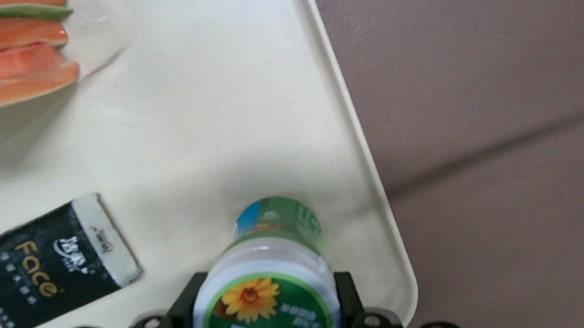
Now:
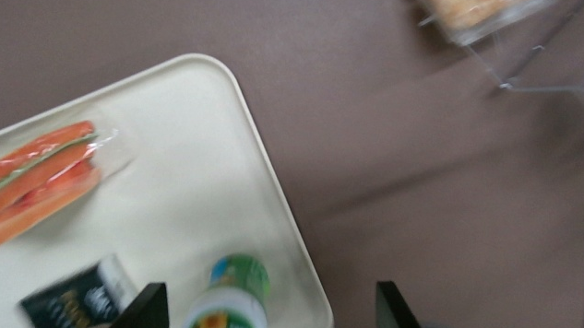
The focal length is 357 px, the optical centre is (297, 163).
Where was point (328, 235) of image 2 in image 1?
[414, 171]
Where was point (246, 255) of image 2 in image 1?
[289, 199]
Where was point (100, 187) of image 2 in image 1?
[76, 92]
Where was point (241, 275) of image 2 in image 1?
[288, 224]
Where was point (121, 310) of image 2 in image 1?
[105, 273]
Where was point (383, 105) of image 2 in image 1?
out of view
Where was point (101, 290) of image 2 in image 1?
[72, 243]
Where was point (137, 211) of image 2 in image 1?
[131, 129]
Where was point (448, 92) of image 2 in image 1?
out of view
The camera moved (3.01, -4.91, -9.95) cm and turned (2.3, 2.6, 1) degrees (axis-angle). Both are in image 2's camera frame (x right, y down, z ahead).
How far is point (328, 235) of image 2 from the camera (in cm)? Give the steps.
Same point in image 1: (414, 171)
Lens distortion: small
With the camera's turn undone = (414, 171) rotated by (-2.3, -2.6, -1) degrees = (397, 183)
Disparity in x = 397 - 328 = 69 px
Pixels from centre = 397 - 297 = 100 px
Depth = (focal length * move right - pixels from centre * move ahead) / disparity = (357 * 3.01 - 100 * (-9.95)) / 69 = (1074.57 - (-995)) / 69 = 2069.57 / 69 = 30.0 cm
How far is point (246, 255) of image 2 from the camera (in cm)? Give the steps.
Same point in image 1: (289, 199)
Lens distortion: small
With the camera's turn undone = (289, 199) rotated by (-2.3, -2.6, -1) degrees = (273, 214)
Disparity in y = 214 - 255 = -41 px
Pixels from centre = 214 - 163 = 51 px
Depth = (focal length * move down - pixels from centre * move ahead) / disparity = (357 * (-4.91) - 51 * (-9.95)) / (-41) = (-1752.87 - (-507.45)) / (-41) = -1245.42 / (-41) = 30.4 cm
